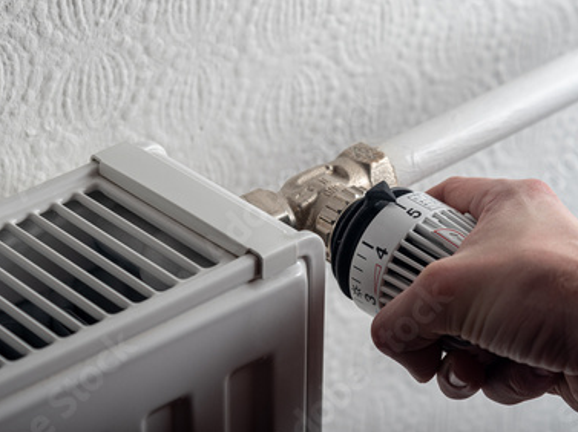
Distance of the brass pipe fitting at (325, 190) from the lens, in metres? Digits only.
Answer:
0.682
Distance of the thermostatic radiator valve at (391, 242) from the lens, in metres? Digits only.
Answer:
0.618
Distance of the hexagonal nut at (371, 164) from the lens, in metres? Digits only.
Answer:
0.715
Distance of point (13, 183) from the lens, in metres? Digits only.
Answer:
0.687
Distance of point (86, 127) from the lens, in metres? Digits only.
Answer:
0.704
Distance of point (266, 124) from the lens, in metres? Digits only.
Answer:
0.781
